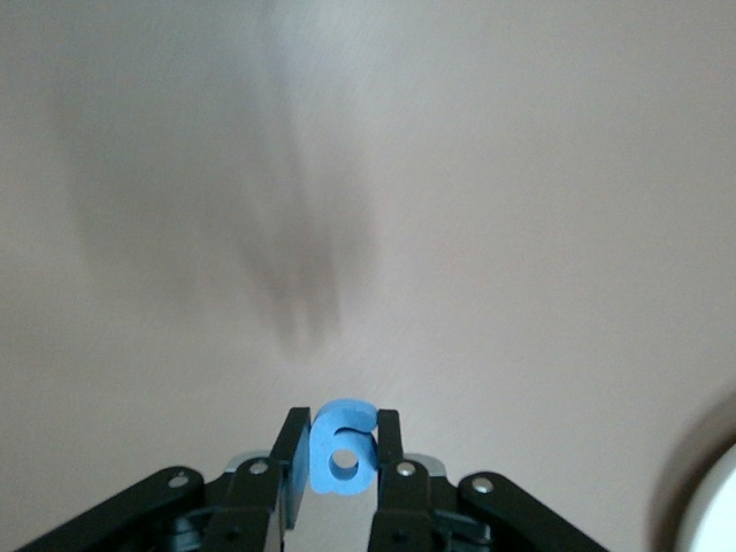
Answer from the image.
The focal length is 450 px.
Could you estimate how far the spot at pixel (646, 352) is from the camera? 25.7 centimetres
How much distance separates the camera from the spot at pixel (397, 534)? 8.7 centimetres
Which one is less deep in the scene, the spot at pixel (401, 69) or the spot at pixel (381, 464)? the spot at pixel (381, 464)
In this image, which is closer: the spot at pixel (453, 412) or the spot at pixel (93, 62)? the spot at pixel (93, 62)
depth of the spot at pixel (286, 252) 22.1 centimetres
